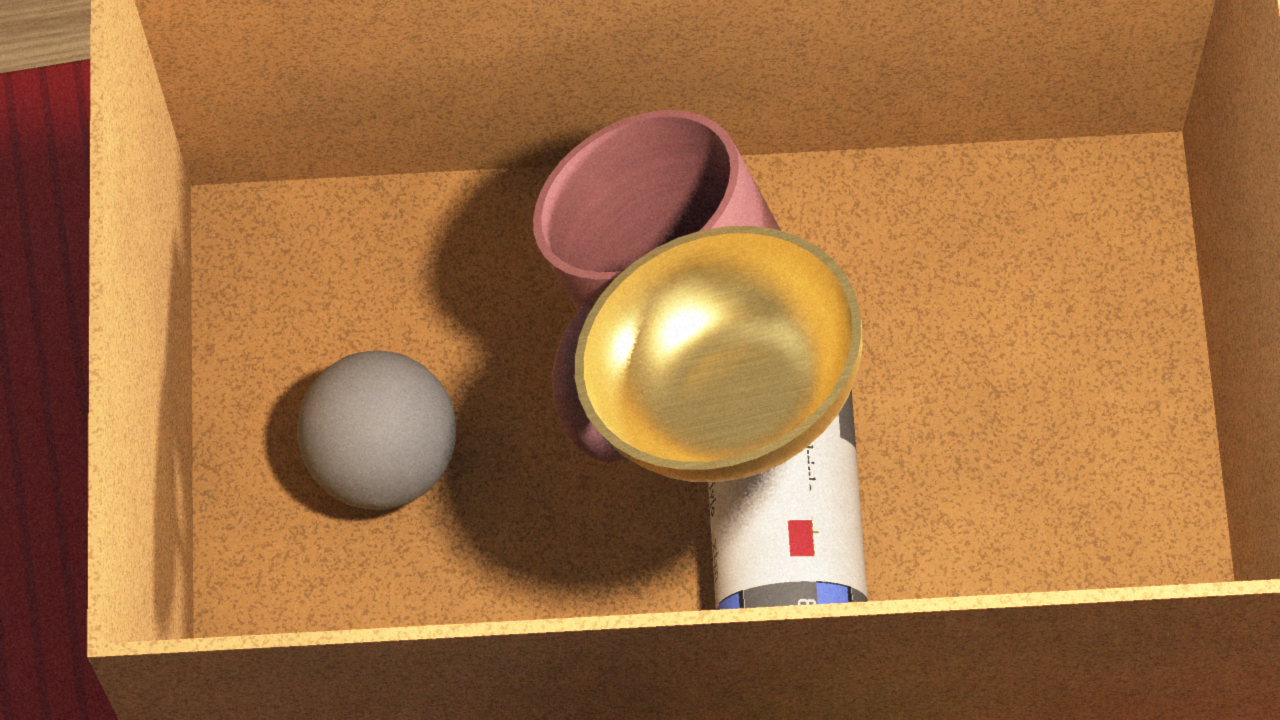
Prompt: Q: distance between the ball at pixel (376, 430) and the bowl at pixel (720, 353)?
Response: 0.15 m

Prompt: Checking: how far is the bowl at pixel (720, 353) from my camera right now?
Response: 1.25 m

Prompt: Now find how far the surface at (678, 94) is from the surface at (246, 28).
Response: 0.16 m

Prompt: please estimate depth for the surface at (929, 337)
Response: 1.40 m

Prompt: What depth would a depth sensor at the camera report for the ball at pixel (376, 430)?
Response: 1.34 m

